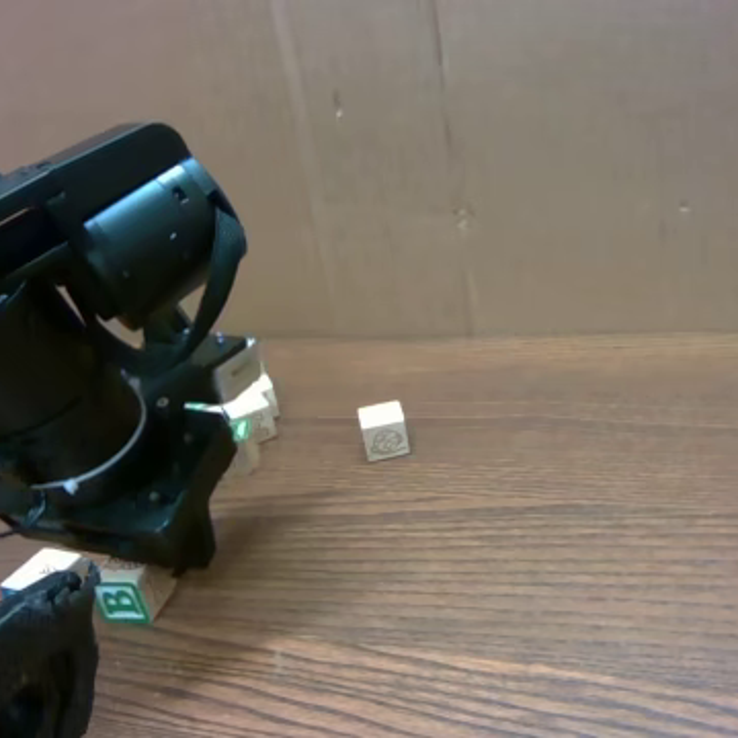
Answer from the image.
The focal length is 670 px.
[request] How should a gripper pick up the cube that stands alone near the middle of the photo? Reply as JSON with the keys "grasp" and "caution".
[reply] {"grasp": "close the jaws on two opposite flat sides", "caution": "line the jaws up with the faces so the cube does not twist or slip"}
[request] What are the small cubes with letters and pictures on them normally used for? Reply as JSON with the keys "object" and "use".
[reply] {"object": "alphabet block", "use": "children's play, such as stacking and learning letters"}
[request] Along the approach vector, what's the offset from the TCP to the green-lettered cube at <121, 597> (cm)?
[reply] around 19.5 cm
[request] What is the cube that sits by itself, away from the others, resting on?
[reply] A brown wood-grain surface
[request] left or right of the gripper, the green-lettered cube at <121, 597>?
[reply] left
